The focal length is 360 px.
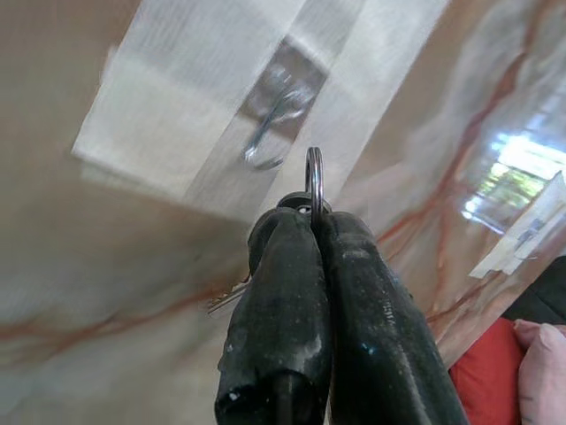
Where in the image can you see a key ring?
(314, 181)

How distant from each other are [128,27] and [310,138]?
62 millimetres

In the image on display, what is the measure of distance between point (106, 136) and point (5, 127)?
0.019 metres

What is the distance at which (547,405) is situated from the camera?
2.668ft

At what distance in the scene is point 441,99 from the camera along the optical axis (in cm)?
14.3

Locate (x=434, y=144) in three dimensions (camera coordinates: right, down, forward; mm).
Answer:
(70, -29, 161)

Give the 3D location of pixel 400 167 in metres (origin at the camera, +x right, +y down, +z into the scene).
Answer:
(0.052, -0.018, 0.157)

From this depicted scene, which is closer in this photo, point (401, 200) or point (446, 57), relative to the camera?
point (446, 57)

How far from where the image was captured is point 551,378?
82.5 centimetres

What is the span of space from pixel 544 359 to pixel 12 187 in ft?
3.599

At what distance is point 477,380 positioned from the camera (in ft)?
2.787

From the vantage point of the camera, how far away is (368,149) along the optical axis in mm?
137

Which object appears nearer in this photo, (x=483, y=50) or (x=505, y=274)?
(x=483, y=50)

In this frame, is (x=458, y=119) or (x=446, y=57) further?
(x=458, y=119)

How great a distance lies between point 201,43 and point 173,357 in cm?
12.6

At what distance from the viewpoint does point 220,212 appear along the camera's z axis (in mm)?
117

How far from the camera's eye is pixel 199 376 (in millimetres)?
172

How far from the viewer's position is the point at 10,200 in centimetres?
8.1
